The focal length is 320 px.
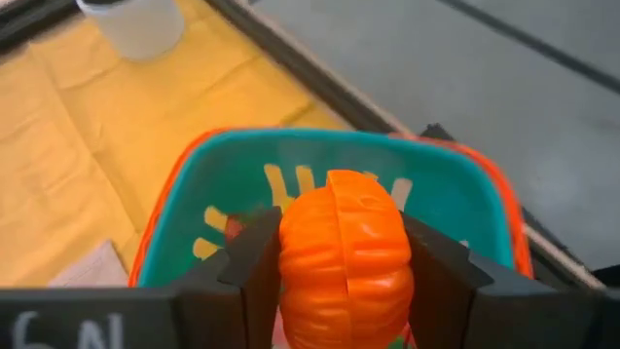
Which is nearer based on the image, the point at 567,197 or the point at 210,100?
the point at 210,100

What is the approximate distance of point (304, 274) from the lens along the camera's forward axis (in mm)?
77

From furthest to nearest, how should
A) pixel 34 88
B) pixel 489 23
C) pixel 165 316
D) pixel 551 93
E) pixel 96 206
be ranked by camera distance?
1. pixel 489 23
2. pixel 551 93
3. pixel 34 88
4. pixel 96 206
5. pixel 165 316

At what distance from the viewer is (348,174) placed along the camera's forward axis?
0.314 ft

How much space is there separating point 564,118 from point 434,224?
1.338m

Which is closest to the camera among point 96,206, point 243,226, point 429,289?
point 429,289

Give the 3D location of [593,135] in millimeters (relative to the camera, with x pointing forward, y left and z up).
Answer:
(1176, -1061, 144)

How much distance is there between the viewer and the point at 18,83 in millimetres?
411

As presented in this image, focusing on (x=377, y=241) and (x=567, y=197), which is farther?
(x=567, y=197)

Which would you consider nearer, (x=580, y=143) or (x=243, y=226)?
(x=243, y=226)

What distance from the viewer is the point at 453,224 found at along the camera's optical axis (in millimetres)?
230

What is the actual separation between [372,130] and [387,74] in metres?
1.194

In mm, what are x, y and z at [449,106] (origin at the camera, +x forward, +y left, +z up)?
(1293, -570, 277)

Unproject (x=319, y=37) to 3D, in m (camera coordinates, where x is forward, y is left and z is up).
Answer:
(1.530, -0.047, 0.664)

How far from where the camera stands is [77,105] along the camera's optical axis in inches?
15.06

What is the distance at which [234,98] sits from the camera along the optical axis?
359mm

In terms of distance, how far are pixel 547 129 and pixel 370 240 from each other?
145.8 centimetres

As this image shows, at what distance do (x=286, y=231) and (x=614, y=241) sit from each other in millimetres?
1382

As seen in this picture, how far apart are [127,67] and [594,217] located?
1.390 metres

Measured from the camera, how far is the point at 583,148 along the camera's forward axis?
1160mm

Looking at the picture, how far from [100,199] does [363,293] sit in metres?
0.338

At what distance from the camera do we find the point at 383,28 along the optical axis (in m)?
1.513

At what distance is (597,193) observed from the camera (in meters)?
1.090
